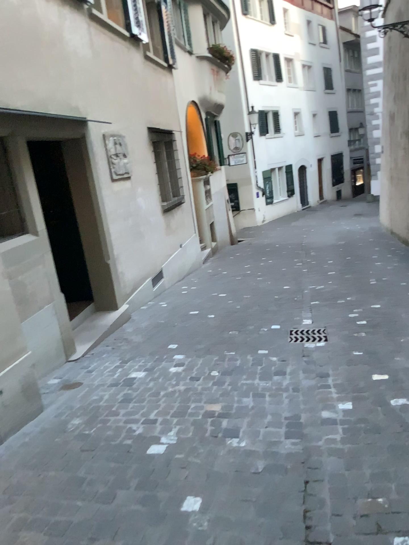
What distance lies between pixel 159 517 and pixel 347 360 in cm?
217

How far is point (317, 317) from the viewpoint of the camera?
4.91m

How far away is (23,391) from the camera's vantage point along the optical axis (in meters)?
3.00

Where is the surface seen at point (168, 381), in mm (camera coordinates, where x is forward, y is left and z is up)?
(3545, 277, -900)

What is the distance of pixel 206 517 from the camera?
6.38 ft

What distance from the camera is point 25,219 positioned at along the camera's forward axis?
3.99m

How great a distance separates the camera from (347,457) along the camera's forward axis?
230 cm

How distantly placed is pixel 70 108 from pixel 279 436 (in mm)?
3973

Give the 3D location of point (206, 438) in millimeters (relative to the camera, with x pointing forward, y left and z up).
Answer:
(2607, -18, -994)

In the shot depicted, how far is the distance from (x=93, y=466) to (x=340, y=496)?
1.25 meters

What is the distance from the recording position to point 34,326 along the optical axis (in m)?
3.87

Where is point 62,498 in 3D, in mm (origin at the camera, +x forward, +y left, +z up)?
(2137, 671, -1097)

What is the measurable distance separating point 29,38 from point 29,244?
2023 millimetres

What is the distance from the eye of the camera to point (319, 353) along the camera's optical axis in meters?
3.87

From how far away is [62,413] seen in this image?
3098 millimetres

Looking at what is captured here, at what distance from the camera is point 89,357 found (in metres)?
4.34

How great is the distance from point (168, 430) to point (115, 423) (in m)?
0.38

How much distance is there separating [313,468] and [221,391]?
3.59 ft
